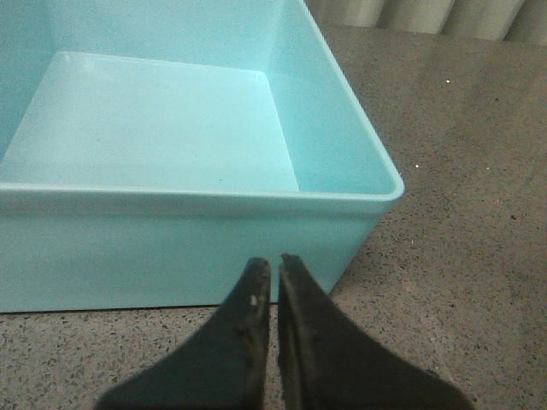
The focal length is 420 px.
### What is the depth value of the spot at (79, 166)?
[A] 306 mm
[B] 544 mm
[A]

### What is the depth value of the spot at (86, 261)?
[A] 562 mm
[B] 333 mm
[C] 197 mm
[C]

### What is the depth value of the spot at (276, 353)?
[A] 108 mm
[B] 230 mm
[A]

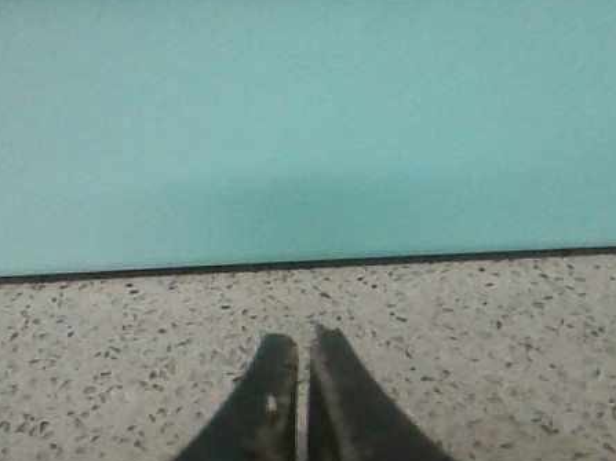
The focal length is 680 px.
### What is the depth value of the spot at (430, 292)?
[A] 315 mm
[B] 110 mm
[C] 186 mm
[C]

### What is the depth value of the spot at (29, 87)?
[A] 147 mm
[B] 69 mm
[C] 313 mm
[A]

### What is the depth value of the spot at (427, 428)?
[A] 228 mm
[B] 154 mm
[B]

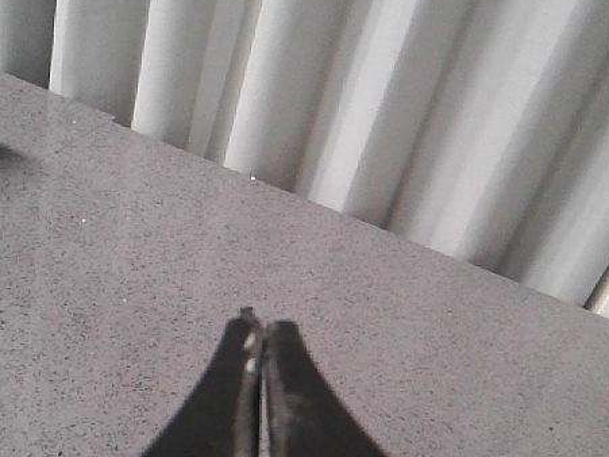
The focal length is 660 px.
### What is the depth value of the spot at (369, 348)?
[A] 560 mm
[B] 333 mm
[A]

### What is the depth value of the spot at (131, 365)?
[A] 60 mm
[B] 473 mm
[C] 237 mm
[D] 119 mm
[B]

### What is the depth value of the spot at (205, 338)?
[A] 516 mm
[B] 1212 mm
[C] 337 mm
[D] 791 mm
[A]

